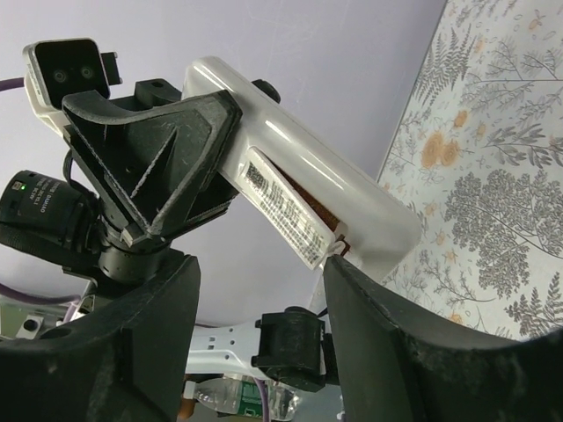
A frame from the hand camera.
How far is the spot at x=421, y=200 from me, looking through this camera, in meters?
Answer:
0.47 m
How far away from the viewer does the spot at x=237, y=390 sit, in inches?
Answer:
29 in
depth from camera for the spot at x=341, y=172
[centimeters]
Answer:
15 cm
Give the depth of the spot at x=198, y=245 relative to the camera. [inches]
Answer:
30 in
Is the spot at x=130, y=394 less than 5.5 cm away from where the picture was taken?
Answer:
no
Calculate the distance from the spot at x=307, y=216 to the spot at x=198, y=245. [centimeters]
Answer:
63 cm
